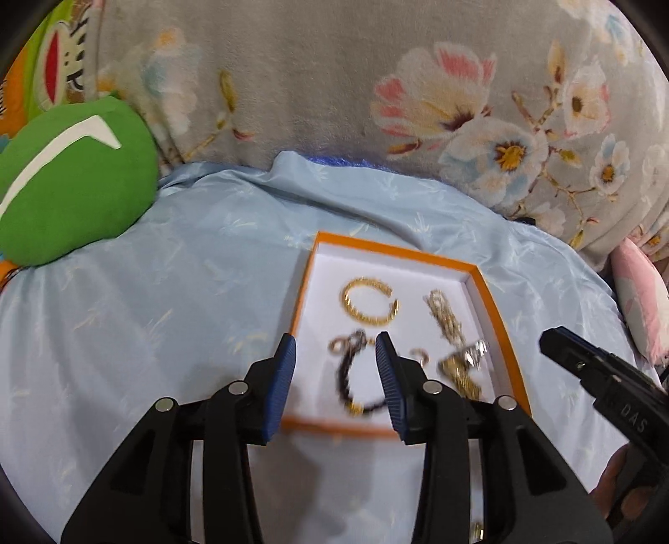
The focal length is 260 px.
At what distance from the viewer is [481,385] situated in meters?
0.199

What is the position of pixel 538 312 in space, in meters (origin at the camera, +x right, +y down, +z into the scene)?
(0.293, 0.059, 0.280)

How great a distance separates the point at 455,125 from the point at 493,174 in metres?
0.123

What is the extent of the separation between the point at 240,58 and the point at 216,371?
0.389 m

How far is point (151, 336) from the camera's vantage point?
17.6 cm

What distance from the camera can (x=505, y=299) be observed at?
0.980ft

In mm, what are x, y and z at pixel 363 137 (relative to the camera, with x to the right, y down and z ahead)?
(46, -211, 363)

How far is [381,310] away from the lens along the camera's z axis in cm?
25.3

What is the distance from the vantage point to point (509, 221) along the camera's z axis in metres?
0.445

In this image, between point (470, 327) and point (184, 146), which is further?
point (184, 146)

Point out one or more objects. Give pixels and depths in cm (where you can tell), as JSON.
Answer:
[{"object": "dark beaded bracelet", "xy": [348, 376]}, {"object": "orange-rimmed white tray", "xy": [492, 310], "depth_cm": 24.6}, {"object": "pink pillow", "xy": [644, 293]}, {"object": "floral grey blanket", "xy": [376, 104], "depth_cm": 31.7}, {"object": "green cushion", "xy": [71, 184]}, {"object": "gold chain bracelet", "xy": [370, 303]}]

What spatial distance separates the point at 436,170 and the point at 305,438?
43.3 centimetres

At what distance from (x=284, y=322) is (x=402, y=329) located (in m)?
0.112

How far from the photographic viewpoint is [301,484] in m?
0.121

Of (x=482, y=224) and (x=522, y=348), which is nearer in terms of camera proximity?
(x=522, y=348)

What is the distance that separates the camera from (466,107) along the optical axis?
29.8cm

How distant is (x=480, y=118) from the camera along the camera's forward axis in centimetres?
30.8
